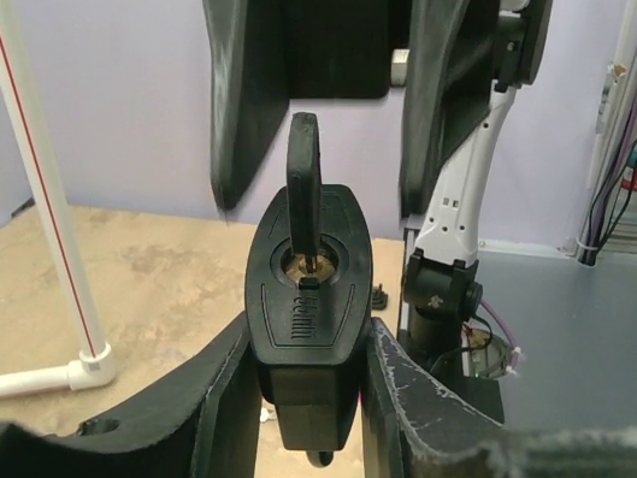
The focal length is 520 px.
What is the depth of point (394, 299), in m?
0.769
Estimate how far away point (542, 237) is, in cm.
89.5
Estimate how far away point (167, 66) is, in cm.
84.3
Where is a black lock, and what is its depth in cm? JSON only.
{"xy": [308, 259], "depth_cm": 11.9}
